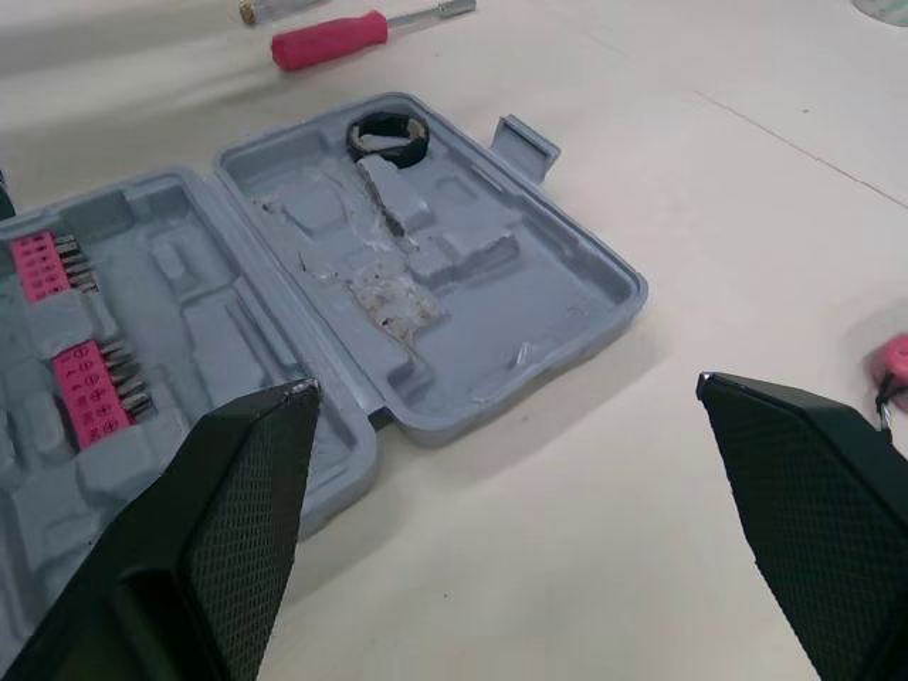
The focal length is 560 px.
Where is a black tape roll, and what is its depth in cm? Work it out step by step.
Position in the image: (383, 124)
Endpoints: (347, 132), (427, 145)
Apparent size = sqrt((427 - 347)^2 + (145 - 132)^2) = 81 px
Actual size ≈ 4.5 cm
Depth = focal length * actual size / apparent size = 560 * 4.5 / 81 = 31.1 cm
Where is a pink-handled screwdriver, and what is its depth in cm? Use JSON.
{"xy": [319, 43], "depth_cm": 38.0}
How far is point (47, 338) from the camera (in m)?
0.21
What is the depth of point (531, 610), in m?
0.18
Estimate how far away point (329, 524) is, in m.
0.19
